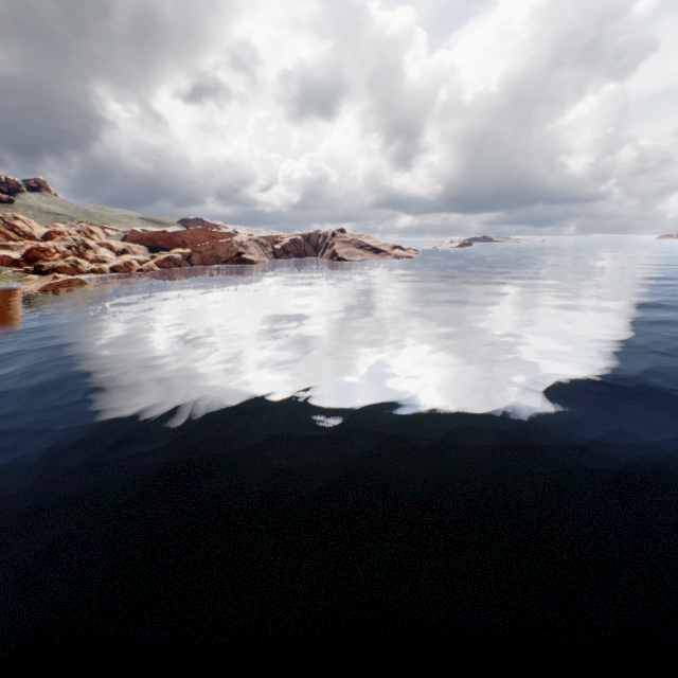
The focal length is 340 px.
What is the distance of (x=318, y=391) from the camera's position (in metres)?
19.4

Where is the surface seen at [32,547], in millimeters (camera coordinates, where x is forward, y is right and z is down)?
(10000, -9047, 6141)

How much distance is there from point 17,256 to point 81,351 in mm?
76106

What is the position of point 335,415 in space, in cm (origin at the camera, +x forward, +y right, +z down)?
(1677, -18, 380)

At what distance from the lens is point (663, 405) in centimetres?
1703

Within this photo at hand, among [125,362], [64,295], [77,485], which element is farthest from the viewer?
[64,295]

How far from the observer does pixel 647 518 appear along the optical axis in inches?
412

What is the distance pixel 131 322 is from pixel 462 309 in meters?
36.3

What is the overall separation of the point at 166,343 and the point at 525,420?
1064 inches

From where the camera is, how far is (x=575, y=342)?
87.2ft

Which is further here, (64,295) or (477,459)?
(64,295)

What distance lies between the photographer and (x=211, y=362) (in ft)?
79.5

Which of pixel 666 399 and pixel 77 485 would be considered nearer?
pixel 77 485

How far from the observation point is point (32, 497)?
1191 cm

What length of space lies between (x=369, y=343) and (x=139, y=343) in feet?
64.5

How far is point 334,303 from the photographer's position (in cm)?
4378

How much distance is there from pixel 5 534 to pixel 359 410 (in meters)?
13.4

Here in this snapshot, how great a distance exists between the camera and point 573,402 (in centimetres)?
1756

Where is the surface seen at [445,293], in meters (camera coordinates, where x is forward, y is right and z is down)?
(48.47, 15.22, -6.44)

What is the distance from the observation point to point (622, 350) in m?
24.7

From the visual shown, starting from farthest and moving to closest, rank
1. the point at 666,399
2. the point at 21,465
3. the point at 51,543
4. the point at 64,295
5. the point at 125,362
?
the point at 64,295, the point at 125,362, the point at 666,399, the point at 21,465, the point at 51,543

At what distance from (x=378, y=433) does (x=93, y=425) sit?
13703 millimetres

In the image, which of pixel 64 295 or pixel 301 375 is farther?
pixel 64 295
